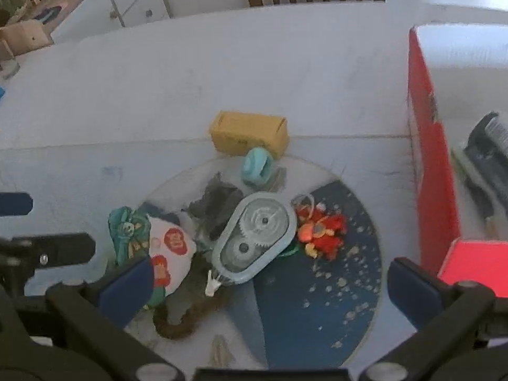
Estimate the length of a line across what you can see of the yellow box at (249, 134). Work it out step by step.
True size ≈ 8.0 cm
Endpoints: (209, 131), (288, 138)
Apparent size = √((288 - 209)² + (138 - 131)²) = 79 px
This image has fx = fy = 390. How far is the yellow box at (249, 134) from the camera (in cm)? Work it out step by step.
Depth = focal length × true size / apparent size = 390 × 8.0 / 79 = 39.5 cm
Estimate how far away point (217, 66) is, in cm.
52.1
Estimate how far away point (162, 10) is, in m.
1.283
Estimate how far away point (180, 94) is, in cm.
49.4
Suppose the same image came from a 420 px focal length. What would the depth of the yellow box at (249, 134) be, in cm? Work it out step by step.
Depth = focal length × true size / apparent size = 420 × 8.0 / 79 = 42.5 cm
